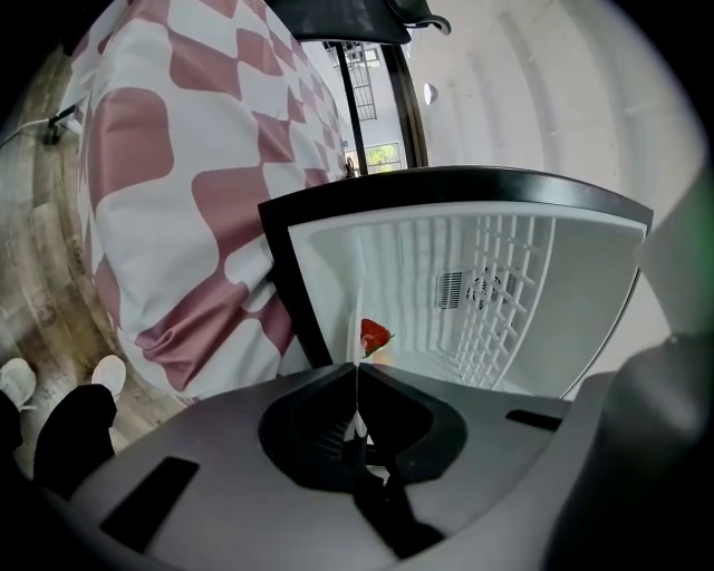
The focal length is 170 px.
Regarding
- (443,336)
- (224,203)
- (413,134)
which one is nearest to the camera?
(224,203)

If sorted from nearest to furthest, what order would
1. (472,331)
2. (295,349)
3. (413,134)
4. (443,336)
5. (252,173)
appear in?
(252,173) < (295,349) < (472,331) < (443,336) < (413,134)

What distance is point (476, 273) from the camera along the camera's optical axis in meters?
0.248

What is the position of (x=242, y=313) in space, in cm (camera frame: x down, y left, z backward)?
(2.2, 8.6, -11.2)

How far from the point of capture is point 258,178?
0.434 ft

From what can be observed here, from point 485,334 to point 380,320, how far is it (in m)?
0.218

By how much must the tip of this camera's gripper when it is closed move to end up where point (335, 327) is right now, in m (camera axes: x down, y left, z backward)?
(-0.012, 0.029, -0.050)

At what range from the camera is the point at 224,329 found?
0.095m

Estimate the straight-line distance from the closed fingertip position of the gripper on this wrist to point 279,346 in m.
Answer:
0.088

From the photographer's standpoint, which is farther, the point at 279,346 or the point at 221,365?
the point at 279,346

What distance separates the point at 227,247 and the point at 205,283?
0.032 m

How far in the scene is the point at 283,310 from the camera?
0.521 ft

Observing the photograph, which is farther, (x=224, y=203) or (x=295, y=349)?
(x=295, y=349)

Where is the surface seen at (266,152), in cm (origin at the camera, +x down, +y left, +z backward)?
(-14.0, 9.5, -13.8)

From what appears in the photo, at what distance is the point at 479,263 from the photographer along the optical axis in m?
0.238

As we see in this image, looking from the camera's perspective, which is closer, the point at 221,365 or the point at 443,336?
the point at 221,365

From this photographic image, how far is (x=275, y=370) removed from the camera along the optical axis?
13.6 centimetres

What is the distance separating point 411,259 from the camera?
1.008 ft

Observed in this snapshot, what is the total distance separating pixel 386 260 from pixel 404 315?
13.6 cm

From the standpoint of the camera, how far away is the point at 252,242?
4.94 inches

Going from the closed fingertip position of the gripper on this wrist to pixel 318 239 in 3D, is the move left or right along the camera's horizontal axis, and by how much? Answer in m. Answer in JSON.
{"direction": "left", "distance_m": 0.040}

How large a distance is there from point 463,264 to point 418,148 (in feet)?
1.575

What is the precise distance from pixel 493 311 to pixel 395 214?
219 millimetres

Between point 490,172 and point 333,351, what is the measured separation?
0.190 metres

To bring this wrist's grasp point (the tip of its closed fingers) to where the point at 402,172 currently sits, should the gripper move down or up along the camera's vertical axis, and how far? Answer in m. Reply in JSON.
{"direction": "up", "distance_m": 0.116}

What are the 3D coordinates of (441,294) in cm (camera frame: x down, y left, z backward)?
(2.2, -17.8, -33.2)

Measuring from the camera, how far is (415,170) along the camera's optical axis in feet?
0.264
